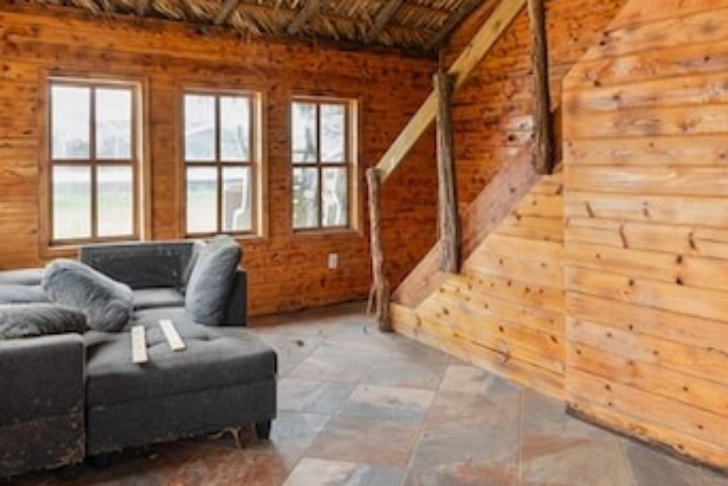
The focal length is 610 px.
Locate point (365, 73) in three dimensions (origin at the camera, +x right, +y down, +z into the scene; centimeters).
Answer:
(2, -184, 643)

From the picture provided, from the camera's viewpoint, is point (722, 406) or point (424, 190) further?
point (424, 190)

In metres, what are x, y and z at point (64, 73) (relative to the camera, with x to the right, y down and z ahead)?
(-2.41, -1.39, 5.02)

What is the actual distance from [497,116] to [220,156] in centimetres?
290

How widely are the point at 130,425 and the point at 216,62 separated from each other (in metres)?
3.63

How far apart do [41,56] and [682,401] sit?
5049mm

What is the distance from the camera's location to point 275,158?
6057 millimetres

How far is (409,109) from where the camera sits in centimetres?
677

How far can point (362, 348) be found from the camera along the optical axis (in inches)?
193

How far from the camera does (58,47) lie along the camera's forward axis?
4.97 m

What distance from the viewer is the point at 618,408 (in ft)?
10.6

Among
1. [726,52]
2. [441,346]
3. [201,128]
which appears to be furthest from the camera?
[201,128]

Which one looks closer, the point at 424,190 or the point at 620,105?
the point at 620,105

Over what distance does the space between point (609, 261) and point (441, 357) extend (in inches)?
70.6

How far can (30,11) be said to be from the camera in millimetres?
4849

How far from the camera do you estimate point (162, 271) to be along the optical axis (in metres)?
4.97

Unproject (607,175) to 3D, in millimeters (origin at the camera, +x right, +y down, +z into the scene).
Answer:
(1292, -359, 3133)

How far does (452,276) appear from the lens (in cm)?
460

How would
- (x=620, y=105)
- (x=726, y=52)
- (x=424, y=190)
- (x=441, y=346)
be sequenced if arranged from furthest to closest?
(x=424, y=190)
(x=441, y=346)
(x=620, y=105)
(x=726, y=52)

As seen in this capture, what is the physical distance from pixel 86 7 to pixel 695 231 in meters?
4.81

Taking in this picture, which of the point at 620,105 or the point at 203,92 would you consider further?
the point at 203,92

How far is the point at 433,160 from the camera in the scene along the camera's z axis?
7021mm

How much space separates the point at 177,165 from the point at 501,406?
3507 mm
